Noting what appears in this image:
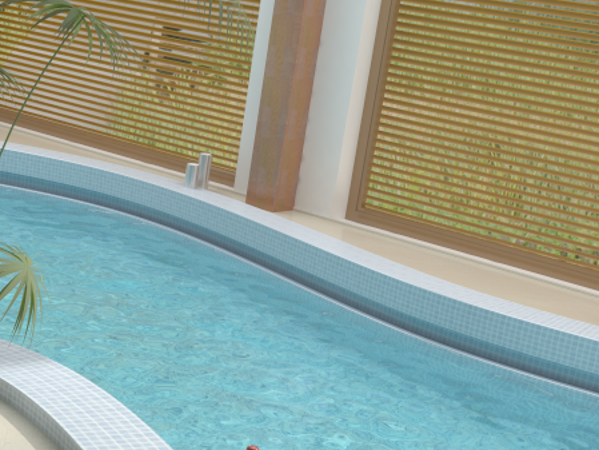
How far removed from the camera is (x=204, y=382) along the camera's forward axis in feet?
20.5

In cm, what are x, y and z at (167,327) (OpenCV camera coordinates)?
(-80, 62, 710)

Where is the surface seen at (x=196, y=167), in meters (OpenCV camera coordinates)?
(-0.86, -0.48, 9.90)

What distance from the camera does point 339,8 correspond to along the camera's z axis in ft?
31.8

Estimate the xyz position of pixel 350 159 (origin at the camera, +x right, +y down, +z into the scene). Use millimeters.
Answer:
(421, -542, 9914)

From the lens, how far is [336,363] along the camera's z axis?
6922 millimetres

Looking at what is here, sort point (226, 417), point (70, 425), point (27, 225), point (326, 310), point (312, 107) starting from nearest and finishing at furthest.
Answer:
point (70, 425), point (226, 417), point (326, 310), point (27, 225), point (312, 107)

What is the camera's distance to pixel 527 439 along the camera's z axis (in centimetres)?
615

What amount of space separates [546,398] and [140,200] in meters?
4.32

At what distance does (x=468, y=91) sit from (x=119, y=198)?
10.2ft

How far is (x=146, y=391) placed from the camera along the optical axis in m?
5.96

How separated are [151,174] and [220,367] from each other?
4.07 metres

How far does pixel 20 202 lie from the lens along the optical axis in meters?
9.95

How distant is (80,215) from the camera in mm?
9801

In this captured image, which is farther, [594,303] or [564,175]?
[564,175]

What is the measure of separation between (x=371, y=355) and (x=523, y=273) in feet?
7.07

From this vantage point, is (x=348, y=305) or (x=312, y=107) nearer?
(x=348, y=305)

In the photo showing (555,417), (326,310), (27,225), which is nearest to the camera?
(555,417)

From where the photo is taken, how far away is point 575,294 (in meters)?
8.57

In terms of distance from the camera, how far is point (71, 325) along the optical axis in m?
6.85

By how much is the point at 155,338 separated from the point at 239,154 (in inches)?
149

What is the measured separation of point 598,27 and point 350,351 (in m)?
3.42

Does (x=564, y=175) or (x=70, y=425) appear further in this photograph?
(x=564, y=175)
